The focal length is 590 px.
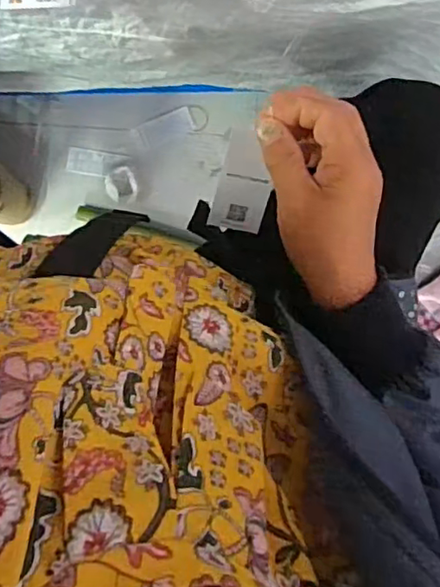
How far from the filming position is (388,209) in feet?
1.608

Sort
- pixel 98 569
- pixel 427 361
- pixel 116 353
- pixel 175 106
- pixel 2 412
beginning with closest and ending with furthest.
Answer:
1. pixel 98 569
2. pixel 2 412
3. pixel 116 353
4. pixel 427 361
5. pixel 175 106

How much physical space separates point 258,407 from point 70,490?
0.359ft

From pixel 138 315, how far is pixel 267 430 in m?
0.078

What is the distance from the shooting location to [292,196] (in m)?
0.357

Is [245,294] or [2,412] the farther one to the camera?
[245,294]

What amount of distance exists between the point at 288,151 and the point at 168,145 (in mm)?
535

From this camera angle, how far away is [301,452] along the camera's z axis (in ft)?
0.896

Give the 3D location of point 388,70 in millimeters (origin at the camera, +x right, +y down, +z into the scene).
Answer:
(195, -258, 640)

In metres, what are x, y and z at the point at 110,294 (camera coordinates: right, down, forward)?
(-0.052, -0.001, 0.285)

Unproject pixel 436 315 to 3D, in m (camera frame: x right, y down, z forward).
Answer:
(0.323, 0.029, 0.886)

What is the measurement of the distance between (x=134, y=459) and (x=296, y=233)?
190 mm

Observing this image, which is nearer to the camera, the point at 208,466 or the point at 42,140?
the point at 208,466

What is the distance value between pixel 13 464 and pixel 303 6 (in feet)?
1.069

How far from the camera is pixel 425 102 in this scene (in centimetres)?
45.5

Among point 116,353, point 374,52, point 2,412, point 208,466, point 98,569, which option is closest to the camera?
point 98,569

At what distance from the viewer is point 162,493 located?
20.1 centimetres

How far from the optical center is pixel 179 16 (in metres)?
0.398

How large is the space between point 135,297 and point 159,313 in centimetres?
1.4

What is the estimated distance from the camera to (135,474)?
0.206 metres

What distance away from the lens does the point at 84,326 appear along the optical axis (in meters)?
0.262

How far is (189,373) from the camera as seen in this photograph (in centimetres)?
27.2

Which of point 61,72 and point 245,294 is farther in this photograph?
point 61,72
